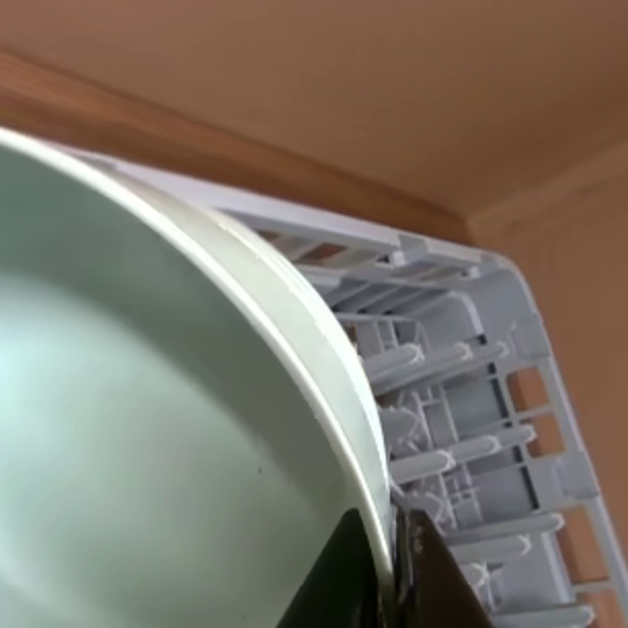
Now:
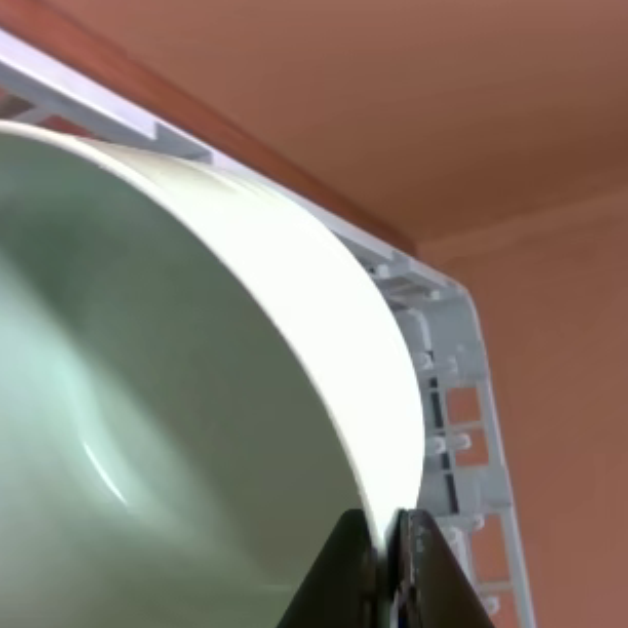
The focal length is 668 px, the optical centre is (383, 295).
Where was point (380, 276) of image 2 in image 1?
[395, 263]
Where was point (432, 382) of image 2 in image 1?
[489, 368]
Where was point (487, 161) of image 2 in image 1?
[516, 113]
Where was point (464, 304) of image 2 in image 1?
[511, 277]
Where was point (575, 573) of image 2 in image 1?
out of view
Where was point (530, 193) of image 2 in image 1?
[577, 140]
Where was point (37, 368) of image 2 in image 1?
out of view
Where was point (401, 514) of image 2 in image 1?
on the gripper
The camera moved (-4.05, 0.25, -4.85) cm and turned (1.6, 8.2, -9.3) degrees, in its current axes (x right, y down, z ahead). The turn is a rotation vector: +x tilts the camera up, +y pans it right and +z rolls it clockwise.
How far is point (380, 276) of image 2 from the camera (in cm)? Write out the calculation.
Match in image 1: (395, 263)
Lens distortion: small
Without the rotation = (395, 263) rotated by (-1.6, -8.2, 9.3) degrees = (303, 276)
Shift in x = 303 - 380 = -77 px
Pixels from centre = 303 - 383 = -80 px
Depth = (focal length * move right - pixels from centre * move ahead) / shift = (668 * (-4.05) - (-80) * (-4.85)) / (-77) = (-2705.4 - 388) / (-77) = -3093.4 / (-77) = 40.2 cm
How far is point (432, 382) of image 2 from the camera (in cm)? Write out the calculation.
Match in image 1: (489, 368)
Lens distortion: small
Without the rotation = (489, 368) rotated by (-1.6, -8.2, 9.3) degrees = (379, 394)
Shift in x = 379 - 432 = -53 px
Pixels from centre = 379 - 383 = -4 px
Depth = (focal length * move right - pixels from centre * move ahead) / shift = (668 * (-4.05) - (-4) * (-4.85)) / (-53) = (-2705.4 - 19.4) / (-53) = -2724.8 / (-53) = 51.4 cm
